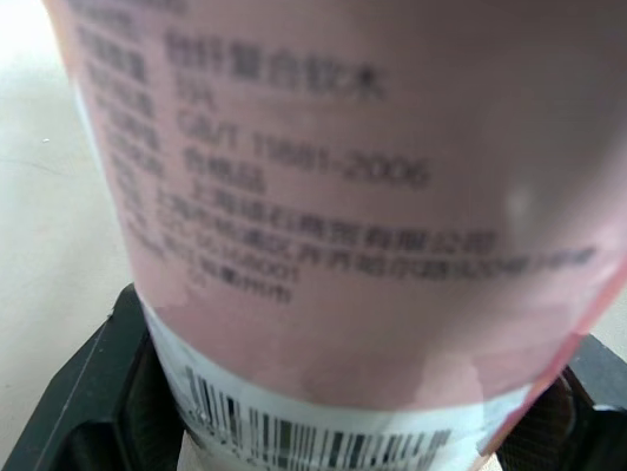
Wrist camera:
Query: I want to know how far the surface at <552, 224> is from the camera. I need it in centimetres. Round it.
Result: ~4 centimetres.
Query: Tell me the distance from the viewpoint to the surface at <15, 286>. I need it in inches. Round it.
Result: ~5 inches.
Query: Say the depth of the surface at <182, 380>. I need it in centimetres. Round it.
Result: ~6 centimetres.
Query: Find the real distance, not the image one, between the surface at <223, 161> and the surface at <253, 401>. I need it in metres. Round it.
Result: ~0.03 metres.
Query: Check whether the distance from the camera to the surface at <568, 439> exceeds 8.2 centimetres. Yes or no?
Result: No.
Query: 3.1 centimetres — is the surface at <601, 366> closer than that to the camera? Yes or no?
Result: No.
